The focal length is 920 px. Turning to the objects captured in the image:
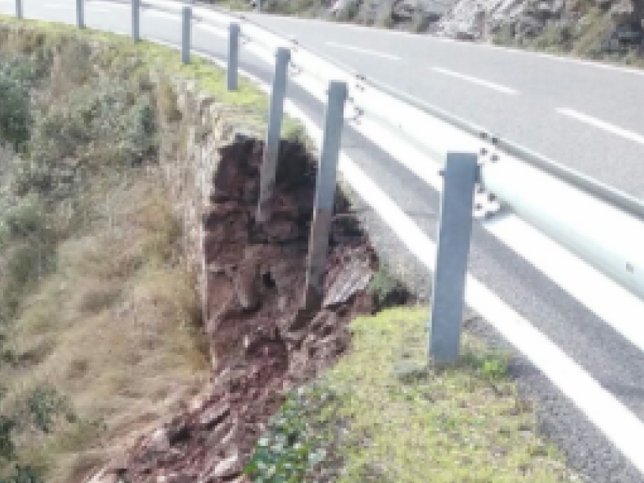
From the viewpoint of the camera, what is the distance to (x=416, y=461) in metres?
3.04

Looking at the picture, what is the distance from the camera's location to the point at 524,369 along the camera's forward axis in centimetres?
356

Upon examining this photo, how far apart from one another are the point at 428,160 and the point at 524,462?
182cm

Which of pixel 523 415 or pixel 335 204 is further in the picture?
pixel 335 204

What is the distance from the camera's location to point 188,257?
29.0 ft

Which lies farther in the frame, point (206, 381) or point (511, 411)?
point (206, 381)

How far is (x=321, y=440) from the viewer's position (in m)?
3.35

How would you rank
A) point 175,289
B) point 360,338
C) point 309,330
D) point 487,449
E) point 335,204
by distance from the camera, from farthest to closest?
1. point 175,289
2. point 335,204
3. point 309,330
4. point 360,338
5. point 487,449

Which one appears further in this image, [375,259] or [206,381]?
[206,381]

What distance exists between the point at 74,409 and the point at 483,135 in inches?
190

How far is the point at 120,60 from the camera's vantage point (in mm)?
14148

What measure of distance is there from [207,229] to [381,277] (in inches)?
113

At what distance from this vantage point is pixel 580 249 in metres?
2.74

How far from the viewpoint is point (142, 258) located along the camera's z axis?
9490 millimetres

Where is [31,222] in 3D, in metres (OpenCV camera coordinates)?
(-3.75, -0.25, 11.87)

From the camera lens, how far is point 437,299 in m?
3.52

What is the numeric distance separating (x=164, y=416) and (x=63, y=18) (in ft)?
49.3

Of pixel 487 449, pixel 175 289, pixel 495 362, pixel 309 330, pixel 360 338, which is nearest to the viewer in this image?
pixel 487 449

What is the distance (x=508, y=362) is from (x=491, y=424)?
18.8 inches

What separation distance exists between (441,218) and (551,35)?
12789 mm

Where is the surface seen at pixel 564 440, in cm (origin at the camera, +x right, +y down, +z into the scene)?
(79, 65, 301)

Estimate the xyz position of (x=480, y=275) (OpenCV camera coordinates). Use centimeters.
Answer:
(77, 16, 447)

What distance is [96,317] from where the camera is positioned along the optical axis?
8.86 m
